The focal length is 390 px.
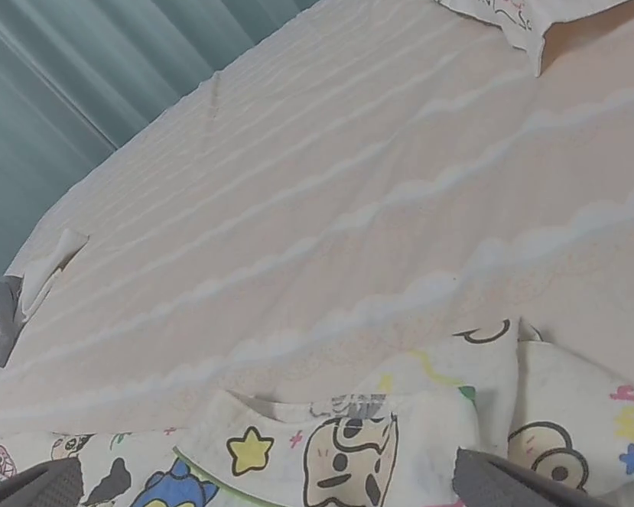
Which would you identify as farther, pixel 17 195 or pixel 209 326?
pixel 17 195

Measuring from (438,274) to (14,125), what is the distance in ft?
6.310

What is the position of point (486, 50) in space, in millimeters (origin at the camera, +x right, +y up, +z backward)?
(144, 167, -302)

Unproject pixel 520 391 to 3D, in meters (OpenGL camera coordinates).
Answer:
(0.066, -0.043, -0.117)

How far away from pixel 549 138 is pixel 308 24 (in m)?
0.748

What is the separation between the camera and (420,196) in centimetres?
23.4

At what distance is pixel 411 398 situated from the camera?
0.462ft

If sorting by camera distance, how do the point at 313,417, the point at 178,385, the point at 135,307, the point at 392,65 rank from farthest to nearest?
the point at 392,65 > the point at 135,307 > the point at 178,385 > the point at 313,417

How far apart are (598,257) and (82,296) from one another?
53.1 centimetres

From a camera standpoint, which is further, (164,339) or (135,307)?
(135,307)

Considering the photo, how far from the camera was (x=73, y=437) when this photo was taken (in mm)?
249

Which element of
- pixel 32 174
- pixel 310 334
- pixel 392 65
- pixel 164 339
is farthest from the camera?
pixel 32 174

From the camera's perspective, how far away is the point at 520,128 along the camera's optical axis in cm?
22.3

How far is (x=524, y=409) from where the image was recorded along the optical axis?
112 millimetres

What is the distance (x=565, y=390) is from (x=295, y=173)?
0.279 meters

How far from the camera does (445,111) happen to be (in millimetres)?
280

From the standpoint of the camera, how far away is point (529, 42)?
0.821ft

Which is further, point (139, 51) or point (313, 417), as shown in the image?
point (139, 51)

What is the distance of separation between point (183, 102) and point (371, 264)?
3.424ft

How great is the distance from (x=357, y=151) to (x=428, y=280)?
6.19 inches

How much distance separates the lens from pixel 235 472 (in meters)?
0.162

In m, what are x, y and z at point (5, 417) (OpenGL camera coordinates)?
(-0.368, -0.197, -0.361)

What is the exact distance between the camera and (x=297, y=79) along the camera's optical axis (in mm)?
549
